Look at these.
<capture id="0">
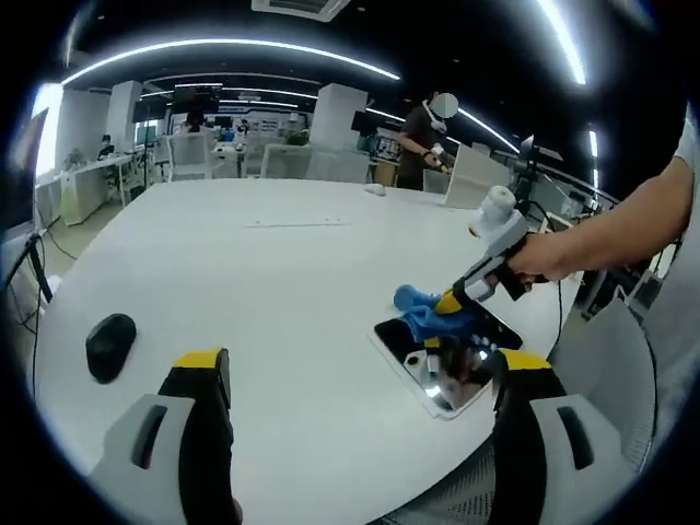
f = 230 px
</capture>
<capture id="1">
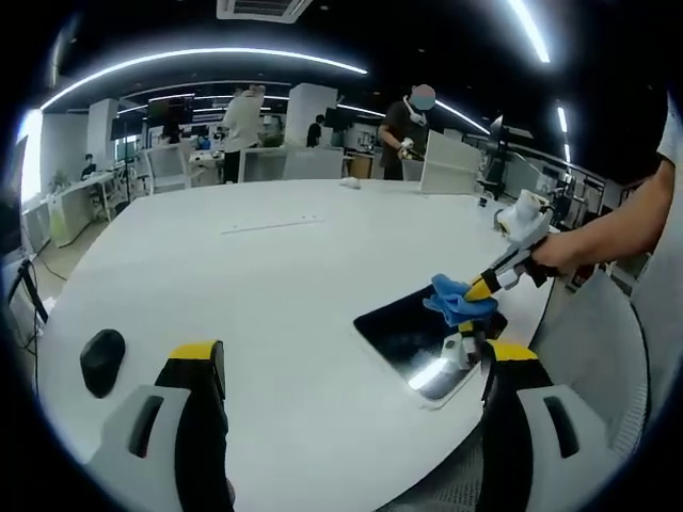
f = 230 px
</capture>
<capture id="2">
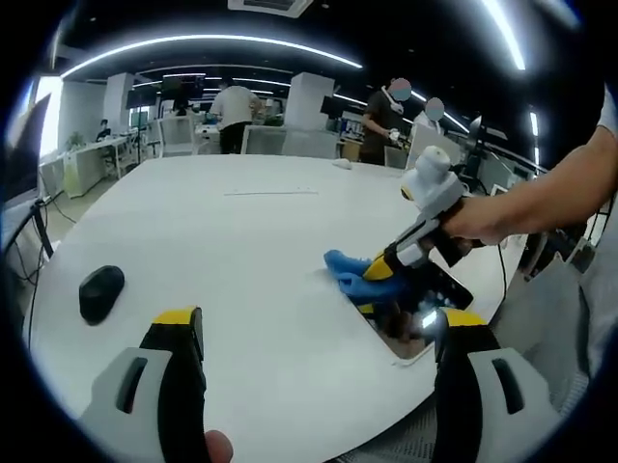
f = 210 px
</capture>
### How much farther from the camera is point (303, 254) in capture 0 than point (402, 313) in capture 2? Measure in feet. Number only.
0.7

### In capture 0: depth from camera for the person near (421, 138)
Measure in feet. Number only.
5.4

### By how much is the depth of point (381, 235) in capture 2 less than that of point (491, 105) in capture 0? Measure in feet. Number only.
10.4

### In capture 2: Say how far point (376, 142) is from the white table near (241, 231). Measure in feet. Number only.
5.2

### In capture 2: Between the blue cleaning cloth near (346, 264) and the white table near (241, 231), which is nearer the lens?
blue cleaning cloth

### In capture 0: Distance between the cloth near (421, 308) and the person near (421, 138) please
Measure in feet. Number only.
5.6

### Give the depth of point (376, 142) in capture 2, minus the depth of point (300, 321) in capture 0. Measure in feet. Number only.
4.3

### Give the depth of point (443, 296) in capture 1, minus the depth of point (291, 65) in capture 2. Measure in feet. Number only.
-11.9

